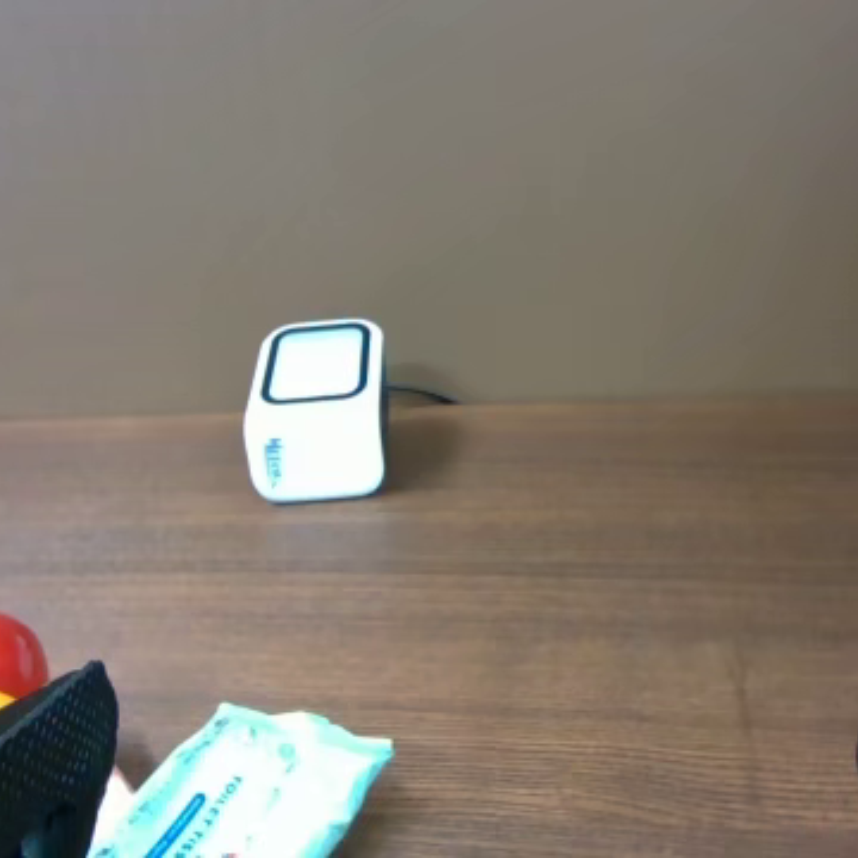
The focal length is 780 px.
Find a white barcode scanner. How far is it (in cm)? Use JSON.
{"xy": [318, 406], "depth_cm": 50.8}
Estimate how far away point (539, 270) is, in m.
0.590
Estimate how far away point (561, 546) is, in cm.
45.1
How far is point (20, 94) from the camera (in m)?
0.568
